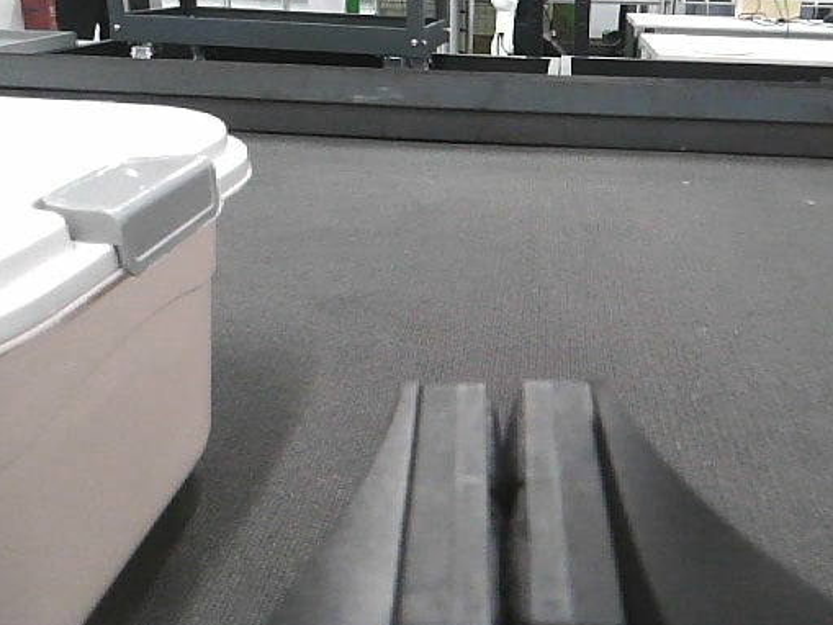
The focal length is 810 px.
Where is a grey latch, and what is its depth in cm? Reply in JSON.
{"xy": [138, 206], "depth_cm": 23.8}
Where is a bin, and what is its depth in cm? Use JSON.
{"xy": [97, 195], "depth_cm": 23.6}
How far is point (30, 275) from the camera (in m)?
0.204
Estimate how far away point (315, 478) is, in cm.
36.4
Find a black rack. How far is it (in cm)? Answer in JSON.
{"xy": [414, 35], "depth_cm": 154.2}
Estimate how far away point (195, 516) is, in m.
0.338
